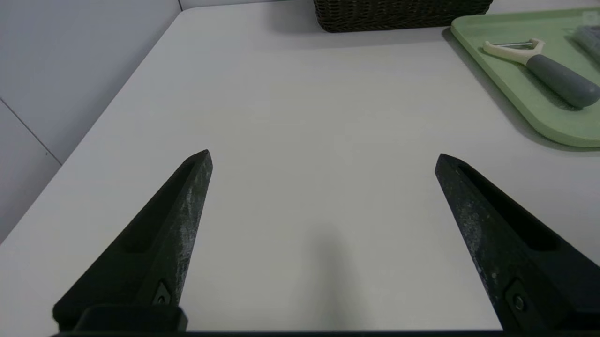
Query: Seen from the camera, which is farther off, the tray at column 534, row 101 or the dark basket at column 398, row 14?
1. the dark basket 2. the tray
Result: 1
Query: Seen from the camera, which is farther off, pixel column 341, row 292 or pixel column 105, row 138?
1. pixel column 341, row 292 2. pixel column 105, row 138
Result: 2
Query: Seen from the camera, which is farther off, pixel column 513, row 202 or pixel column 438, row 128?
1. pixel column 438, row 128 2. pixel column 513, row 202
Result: 1
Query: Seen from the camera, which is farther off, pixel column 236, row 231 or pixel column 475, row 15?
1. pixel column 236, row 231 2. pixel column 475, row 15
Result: 2
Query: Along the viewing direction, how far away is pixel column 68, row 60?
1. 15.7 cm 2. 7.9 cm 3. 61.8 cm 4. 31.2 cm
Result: 4
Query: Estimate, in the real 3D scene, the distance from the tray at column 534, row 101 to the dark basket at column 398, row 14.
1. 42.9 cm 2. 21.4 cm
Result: 2
